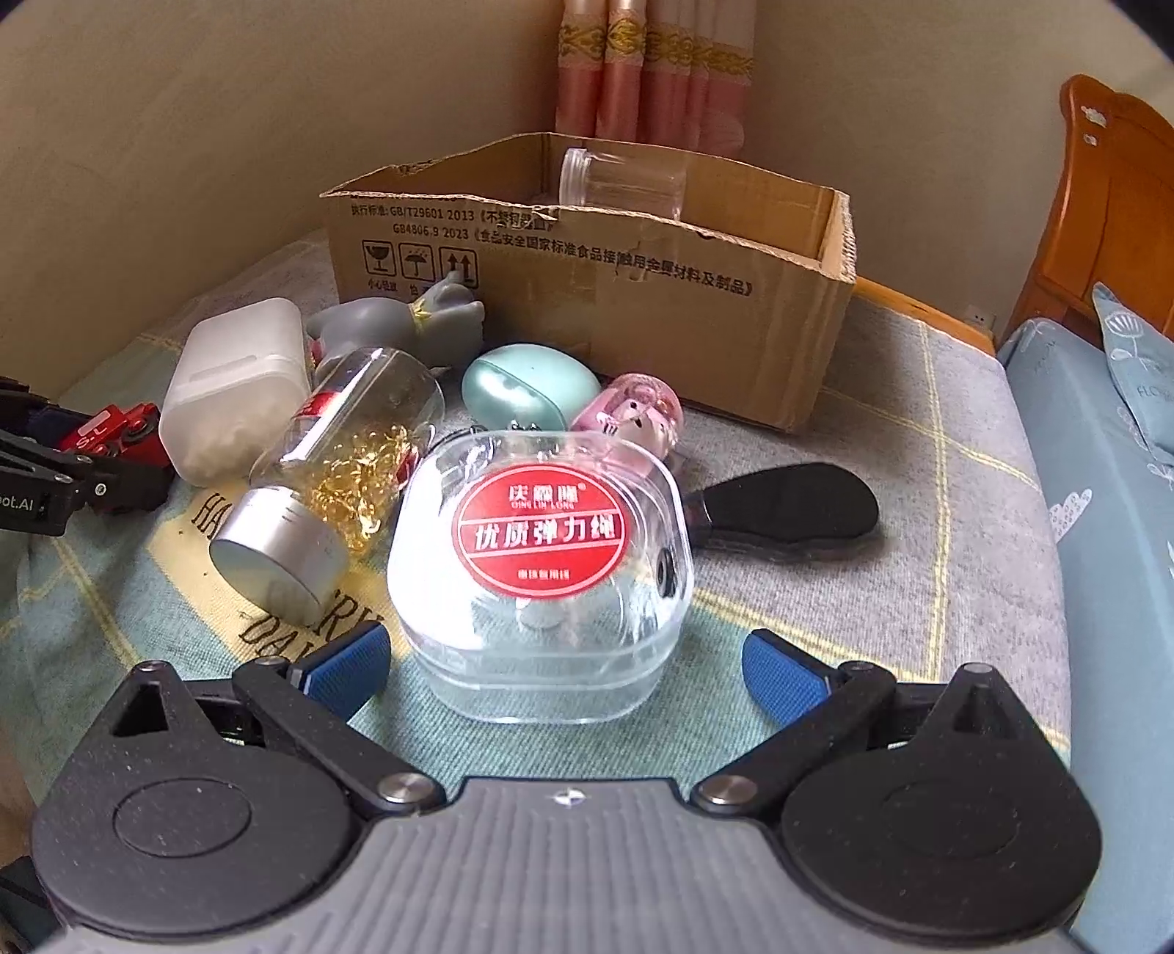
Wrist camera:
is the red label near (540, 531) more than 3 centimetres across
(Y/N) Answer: Y
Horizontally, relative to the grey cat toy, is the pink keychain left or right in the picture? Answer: Right
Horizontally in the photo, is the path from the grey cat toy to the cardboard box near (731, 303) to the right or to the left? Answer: Right
